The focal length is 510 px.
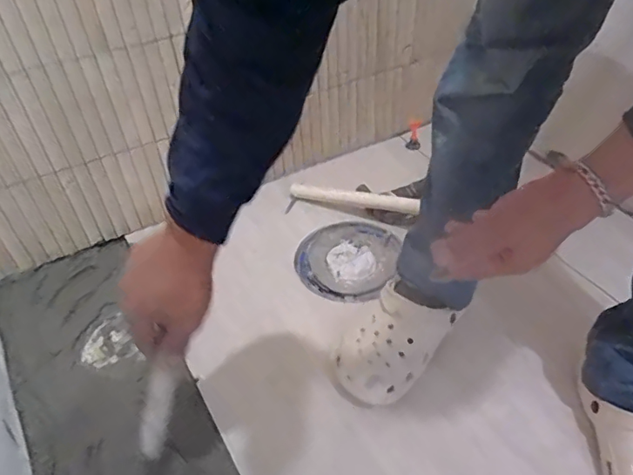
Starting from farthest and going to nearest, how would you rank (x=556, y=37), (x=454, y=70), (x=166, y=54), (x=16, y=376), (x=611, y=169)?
(x=166, y=54), (x=16, y=376), (x=454, y=70), (x=556, y=37), (x=611, y=169)

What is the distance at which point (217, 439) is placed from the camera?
0.645 meters

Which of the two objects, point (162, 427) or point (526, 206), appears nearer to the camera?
point (526, 206)

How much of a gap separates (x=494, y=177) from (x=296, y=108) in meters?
0.327

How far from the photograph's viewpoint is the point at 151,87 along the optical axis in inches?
32.00

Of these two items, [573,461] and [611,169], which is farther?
[573,461]

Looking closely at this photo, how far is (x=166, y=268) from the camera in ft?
1.494

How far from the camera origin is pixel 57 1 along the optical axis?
2.282 ft

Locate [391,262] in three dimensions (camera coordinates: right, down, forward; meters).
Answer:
(0.128, 0.043, 0.850)

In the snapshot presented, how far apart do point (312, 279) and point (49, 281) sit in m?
0.432

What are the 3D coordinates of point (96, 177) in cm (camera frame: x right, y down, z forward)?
(-35.0, -9.5, 84.2)

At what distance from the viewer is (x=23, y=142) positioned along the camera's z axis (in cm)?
75.9

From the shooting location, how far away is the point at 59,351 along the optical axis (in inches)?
29.93

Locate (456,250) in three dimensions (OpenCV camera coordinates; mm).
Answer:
(112, 11, 397)

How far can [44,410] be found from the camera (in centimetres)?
67.9

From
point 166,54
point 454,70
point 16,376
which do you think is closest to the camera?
point 454,70

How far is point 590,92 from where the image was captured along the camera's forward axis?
811 mm

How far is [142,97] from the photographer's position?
815 mm

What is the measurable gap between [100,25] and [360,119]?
0.517m

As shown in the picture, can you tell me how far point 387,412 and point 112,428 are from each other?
1.161 ft

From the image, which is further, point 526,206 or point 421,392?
point 421,392

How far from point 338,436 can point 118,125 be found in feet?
1.881

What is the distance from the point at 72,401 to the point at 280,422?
28.9 cm
